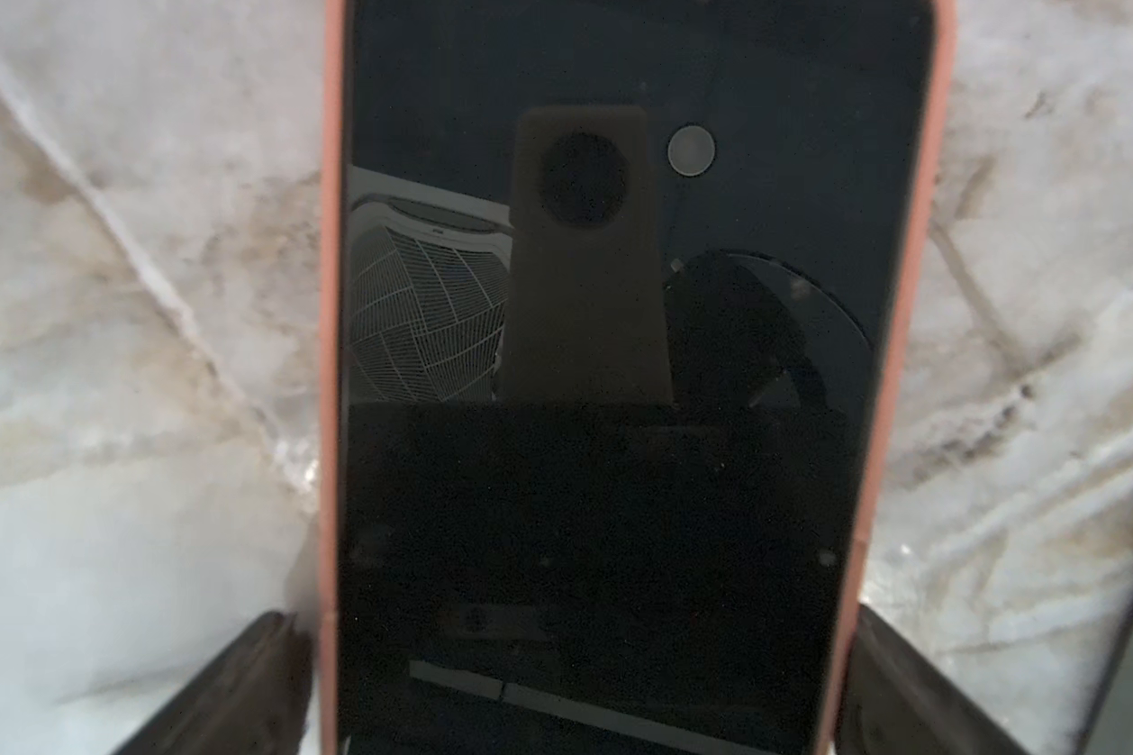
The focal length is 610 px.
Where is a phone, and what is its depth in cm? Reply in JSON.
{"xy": [638, 78], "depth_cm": 7.1}
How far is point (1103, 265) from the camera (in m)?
0.08
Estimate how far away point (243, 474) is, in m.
0.09
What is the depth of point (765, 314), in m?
0.07
